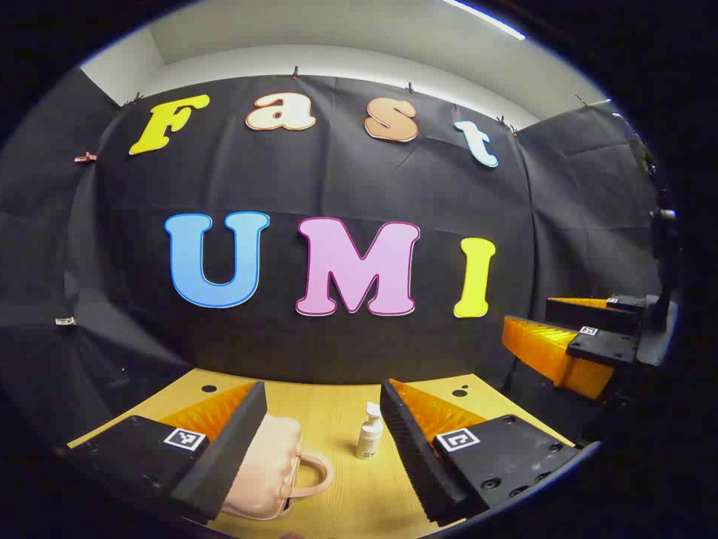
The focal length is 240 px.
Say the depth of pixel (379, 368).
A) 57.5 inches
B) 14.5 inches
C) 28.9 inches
C) 28.9 inches

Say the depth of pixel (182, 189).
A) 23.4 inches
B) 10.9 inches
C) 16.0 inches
A) 23.4 inches

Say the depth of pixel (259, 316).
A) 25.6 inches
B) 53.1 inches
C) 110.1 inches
A) 25.6 inches

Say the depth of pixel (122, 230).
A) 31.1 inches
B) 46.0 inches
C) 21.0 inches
C) 21.0 inches

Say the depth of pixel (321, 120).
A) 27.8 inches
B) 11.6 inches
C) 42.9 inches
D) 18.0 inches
A) 27.8 inches

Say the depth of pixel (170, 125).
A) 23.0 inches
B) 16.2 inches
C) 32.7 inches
A) 23.0 inches

